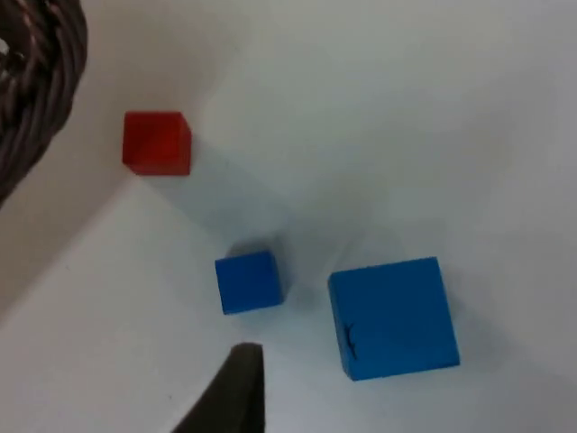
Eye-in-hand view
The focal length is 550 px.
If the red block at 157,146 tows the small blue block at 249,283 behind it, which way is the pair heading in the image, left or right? left
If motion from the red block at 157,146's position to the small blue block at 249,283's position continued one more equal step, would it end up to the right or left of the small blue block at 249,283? right
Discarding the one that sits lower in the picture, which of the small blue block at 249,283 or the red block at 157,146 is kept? the red block
